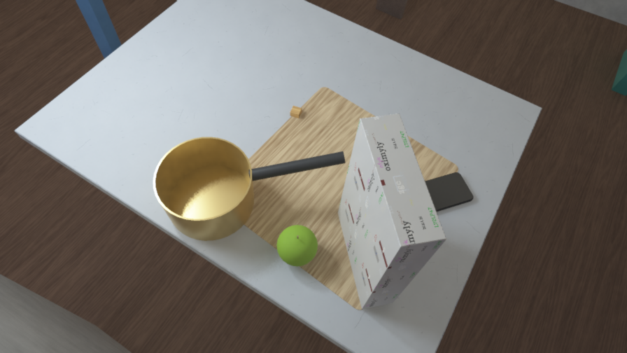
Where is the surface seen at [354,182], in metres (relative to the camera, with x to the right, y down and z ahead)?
(0.063, 0.009, 0.663)

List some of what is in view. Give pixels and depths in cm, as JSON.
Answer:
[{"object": "box", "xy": [386, 212], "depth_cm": 52.2}, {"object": "pot", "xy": [217, 185], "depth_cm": 84.6}]

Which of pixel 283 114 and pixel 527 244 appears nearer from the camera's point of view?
pixel 283 114

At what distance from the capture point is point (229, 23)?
3.578 ft

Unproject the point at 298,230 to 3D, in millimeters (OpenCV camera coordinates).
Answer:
(-26, 93, 742)

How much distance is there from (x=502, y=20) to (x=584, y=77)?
1.889ft

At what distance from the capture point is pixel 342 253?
0.79 meters

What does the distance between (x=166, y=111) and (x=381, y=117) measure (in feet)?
1.81

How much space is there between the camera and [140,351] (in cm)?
156.1

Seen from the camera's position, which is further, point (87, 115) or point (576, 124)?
point (576, 124)

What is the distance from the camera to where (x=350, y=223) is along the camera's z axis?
2.410 feet

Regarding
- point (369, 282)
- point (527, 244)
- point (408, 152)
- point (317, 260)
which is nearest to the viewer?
point (408, 152)

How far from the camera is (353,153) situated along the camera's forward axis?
641 millimetres

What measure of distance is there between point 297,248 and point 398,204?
0.860 ft

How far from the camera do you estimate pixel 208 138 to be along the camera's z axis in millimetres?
792

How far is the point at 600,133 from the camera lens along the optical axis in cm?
219.5

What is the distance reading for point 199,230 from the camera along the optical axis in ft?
2.45

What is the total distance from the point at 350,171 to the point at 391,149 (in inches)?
5.13
